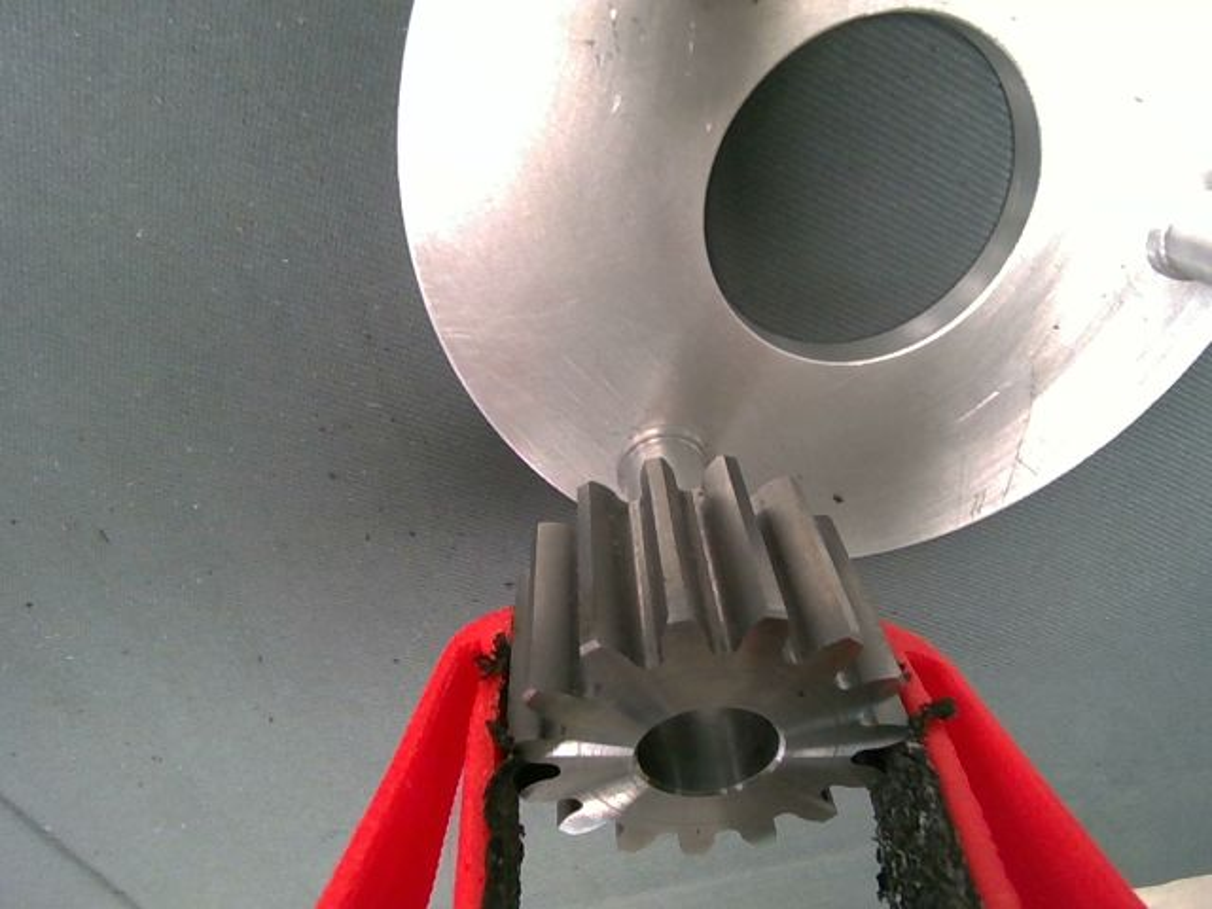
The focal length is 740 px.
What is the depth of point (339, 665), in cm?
16.0
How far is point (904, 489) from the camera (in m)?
0.135
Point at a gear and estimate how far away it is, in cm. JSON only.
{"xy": [705, 677], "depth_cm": 7.0}
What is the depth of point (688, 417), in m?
0.124
